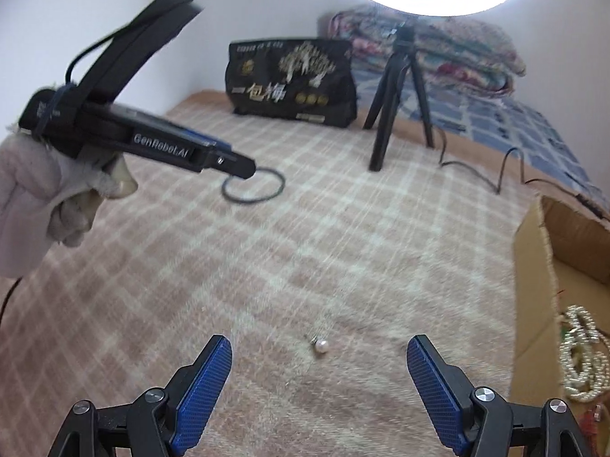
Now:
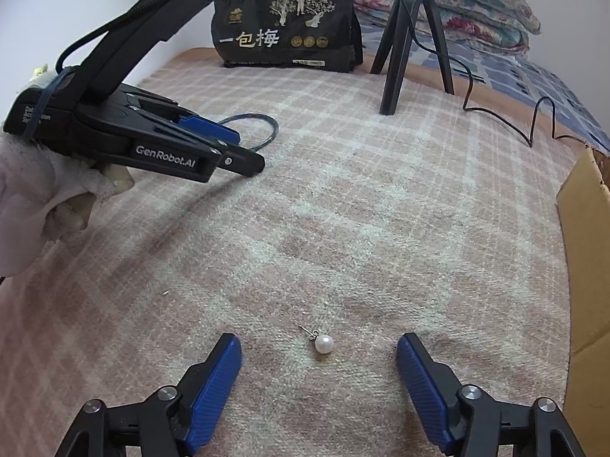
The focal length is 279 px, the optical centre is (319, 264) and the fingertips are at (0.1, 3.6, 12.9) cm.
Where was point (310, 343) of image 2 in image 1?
[312, 346]
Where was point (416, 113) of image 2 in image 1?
[399, 170]
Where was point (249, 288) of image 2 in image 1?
[268, 307]
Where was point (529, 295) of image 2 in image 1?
[477, 315]
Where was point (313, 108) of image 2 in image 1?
[314, 165]
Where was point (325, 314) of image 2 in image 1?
[323, 326]
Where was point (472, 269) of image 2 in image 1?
[431, 297]
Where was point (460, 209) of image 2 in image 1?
[426, 252]
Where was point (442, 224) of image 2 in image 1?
[411, 264]
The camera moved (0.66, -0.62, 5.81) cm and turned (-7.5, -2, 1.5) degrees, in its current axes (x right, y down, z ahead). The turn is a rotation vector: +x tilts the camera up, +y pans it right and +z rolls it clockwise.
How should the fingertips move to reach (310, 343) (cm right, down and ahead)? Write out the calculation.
In image 1: (312, 346)
Lens distortion: small
Corrected for the turn = (312, 346) rotated by (7.5, 2, -1.5) degrees = (323, 308)
Parallax in y = 308 − 343 = -35 px
Pixels from centre = 308 − 264 = 44 px
Depth = (focal length × move down − pixels from centre × move ahead) ÷ parallax = (279 × (-0.62) − 44 × 5.81) ÷ (-35) = (-172.98 − 255.64) ÷ (-35) = -428.62 ÷ (-35) = 12.2 cm
Right of the camera = (x − centre x) × depth ÷ focal length = (310 − 319) × 12.2 ÷ 279 = -0.4 cm
Down from the camera = (y − centre y) × depth ÷ focal length = (343 − 264) × 12.2 ÷ 279 = 3.5 cm
From the fingertips = (right, down, depth) − fingertips = (-0.4, 3.5, 12.2) − (0.1, 3.6, 12.9) = (-0.5, -0.1, -0.7) cm
Would closing now pinch that exact spot? yes
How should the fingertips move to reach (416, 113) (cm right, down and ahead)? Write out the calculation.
In image 1: (399, 170)
Lens distortion: too large to triangulate
Depth ≈ 24.0 cm
Right of the camera ≈ 9.8 cm
Down from the camera ≈ -15.2 cm
From the fingertips = (right, down, depth) − fingertips = (9.8, -15.2, 24.0) − (0.1, 3.6, 12.9) = (9.7, -18.8, 11.1) cm
Would closing now pinch that exact spot? no
